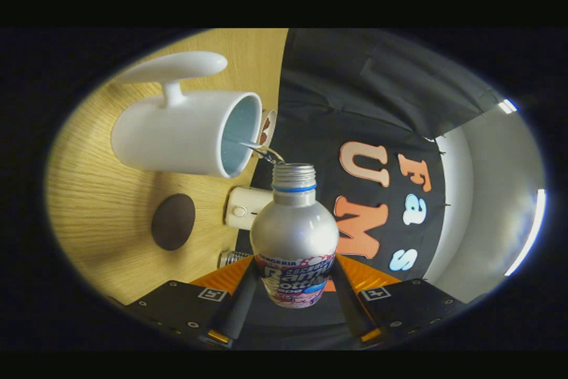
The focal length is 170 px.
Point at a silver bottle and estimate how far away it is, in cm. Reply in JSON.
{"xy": [293, 230], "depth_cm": 10.1}
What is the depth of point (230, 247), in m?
0.54
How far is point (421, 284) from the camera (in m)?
0.07
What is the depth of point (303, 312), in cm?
62.0
